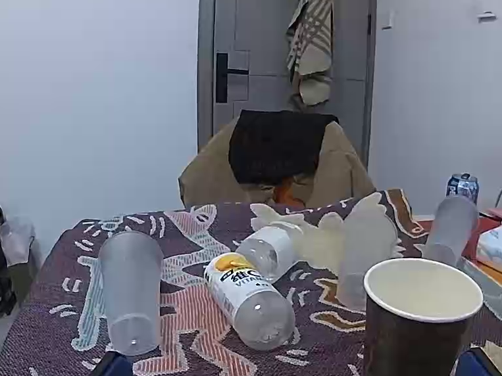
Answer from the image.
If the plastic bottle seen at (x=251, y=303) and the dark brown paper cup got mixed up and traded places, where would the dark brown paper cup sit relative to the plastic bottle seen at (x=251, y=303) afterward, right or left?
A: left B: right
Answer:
A
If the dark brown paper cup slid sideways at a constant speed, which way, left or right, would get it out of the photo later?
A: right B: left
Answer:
B
